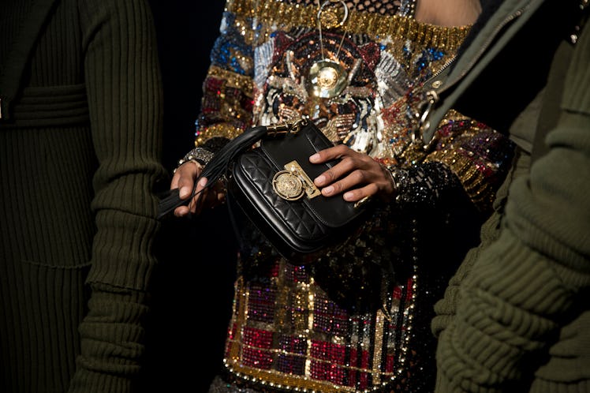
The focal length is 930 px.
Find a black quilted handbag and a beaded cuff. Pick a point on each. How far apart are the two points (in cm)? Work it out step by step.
Black quilted handbag: pixel (285, 188), depth ≈ 115.0 cm
Beaded cuff: pixel (196, 156), depth ≈ 133.1 cm
Offset across the image ≈ 13.6 cm
Depth offset = 133.1 − 115.0 = 18.1 cm
Straight-line distance = √(offset across the image² + depth offset²) = √(13.6² + 18.1²) = 22.6 cm
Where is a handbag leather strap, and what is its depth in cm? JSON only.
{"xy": [225, 160], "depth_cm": 117.7}
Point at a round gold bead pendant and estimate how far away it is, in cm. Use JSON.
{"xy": [326, 79], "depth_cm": 138.0}
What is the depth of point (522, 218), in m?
0.839
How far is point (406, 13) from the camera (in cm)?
139.0
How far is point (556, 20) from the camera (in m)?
0.903
